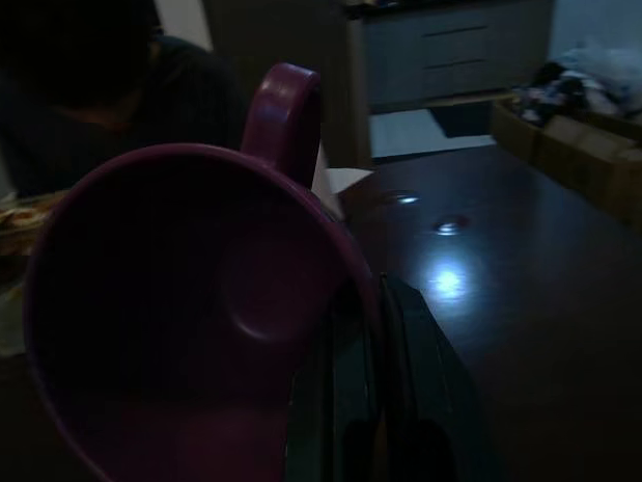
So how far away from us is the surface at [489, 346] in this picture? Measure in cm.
28.6 centimeters
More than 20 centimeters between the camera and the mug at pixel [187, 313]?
nope
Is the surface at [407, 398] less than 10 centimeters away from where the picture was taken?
yep
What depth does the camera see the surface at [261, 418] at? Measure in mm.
132 millimeters
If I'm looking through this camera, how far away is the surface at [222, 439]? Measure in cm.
12.5 centimeters
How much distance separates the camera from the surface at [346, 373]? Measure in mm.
73 millimeters
